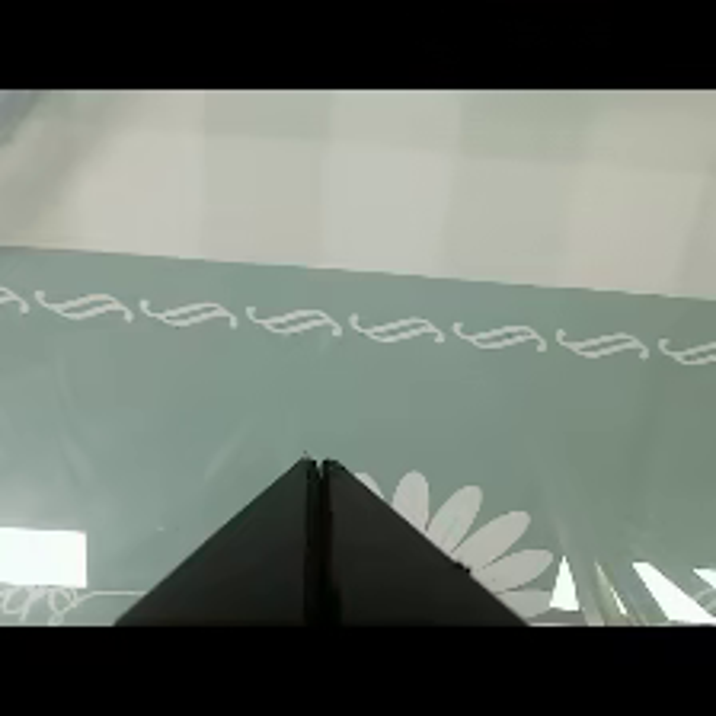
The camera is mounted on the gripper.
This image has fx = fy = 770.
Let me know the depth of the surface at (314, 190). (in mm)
About 244 mm.
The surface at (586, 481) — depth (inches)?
About 11.1 in.
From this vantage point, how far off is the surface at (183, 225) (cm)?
About 24.8 cm.
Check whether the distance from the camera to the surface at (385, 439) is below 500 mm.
Yep.
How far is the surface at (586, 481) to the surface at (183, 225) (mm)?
About 169 mm.
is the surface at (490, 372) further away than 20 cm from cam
Yep.
